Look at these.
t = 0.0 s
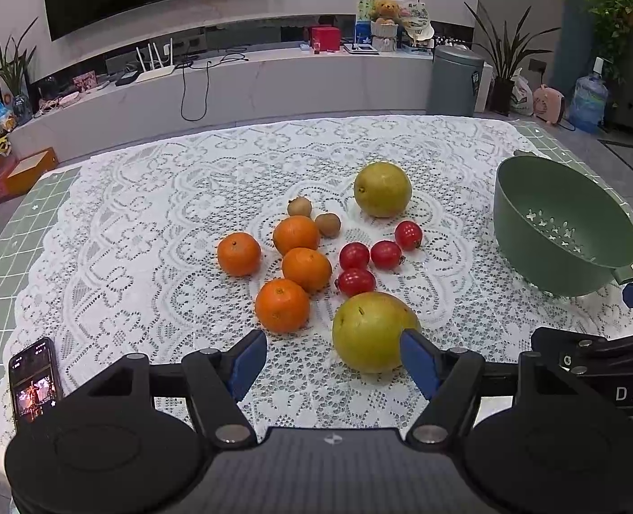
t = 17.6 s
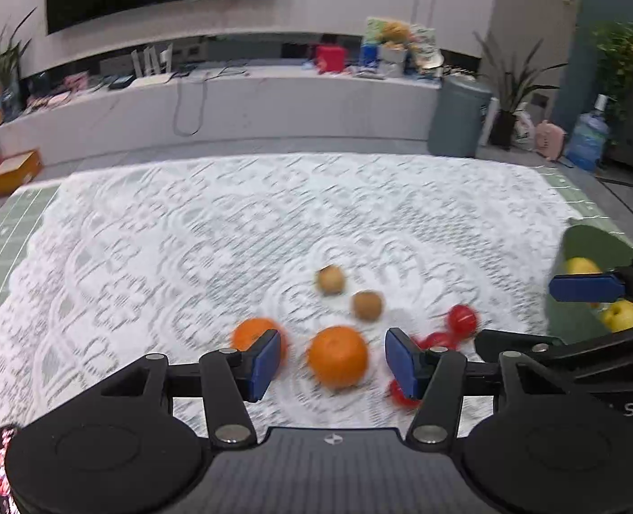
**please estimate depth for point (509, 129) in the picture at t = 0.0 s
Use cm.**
59.1 centimeters

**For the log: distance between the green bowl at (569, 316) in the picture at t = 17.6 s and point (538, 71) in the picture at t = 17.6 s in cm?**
196.3 centimeters

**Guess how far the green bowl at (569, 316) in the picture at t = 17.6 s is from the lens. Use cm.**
23.4 centimeters

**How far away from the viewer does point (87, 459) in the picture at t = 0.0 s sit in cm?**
4.4 centimeters

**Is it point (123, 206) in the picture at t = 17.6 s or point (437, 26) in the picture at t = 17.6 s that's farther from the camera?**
Point (437, 26) in the picture at t = 17.6 s

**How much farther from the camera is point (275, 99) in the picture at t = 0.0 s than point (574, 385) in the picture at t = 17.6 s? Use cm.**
141.9 centimeters

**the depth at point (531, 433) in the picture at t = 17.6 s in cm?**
4.8 centimeters

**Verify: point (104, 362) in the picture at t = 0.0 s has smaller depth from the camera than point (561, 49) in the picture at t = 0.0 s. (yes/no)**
Yes

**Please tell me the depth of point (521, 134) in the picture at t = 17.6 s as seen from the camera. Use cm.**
167.9 centimeters

